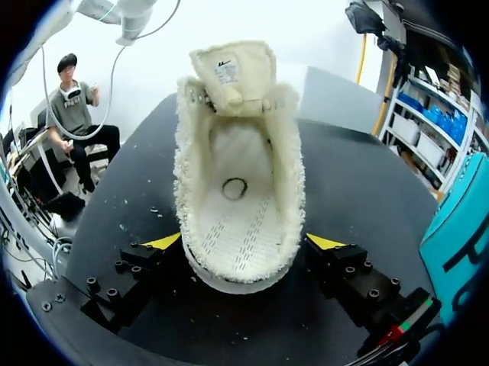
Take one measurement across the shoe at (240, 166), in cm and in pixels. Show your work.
Real size ≈ 7.5 cm
Endpoints: (174, 169), (303, 165)
Apparent size = sqrt((303 - 174)^2 + (169 - 165)^2) = 129 px
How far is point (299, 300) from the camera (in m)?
0.083
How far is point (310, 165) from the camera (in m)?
0.209
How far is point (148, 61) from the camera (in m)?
0.970
